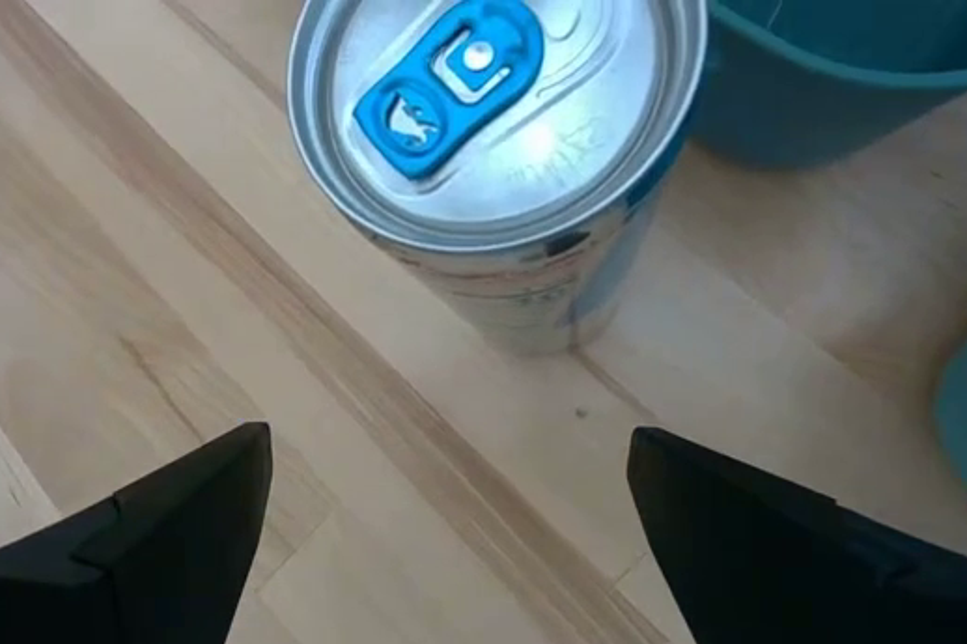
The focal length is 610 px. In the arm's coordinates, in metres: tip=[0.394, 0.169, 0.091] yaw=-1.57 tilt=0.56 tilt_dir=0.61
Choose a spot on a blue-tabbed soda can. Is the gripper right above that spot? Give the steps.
Blue-tabbed soda can: pixel (497, 112)
Where the gripper would land: (526, 421)
Gap right in the image: about 0.015 m (as if seen from straight overhead; perspective puts the point's pixel left of the landing spot)
Gap up in the image: about 0.043 m
Image right, in the arm's axes = (cos(yaw), sin(yaw)) = (cos(-1.57), sin(-1.57)) = (0.001, -1.000)
Image up, in the arm's axes = (-sin(yaw), cos(yaw)) = (1.000, 0.001)
Move = gap right * image right + gap up * image up = 0.015 * (0.001, -1.000) + 0.043 * (1.000, 0.001) = (0.043, -0.015) m
Target = tip + move = (0.394, 0.169) + (0.043, -0.015) = (0.437, 0.154) m
Length of the move = sqrt(0.043^2 + (-0.015)^2) = 0.046 m
Lined up (within 0.02 m)? 0.046 >= 0.02, so no
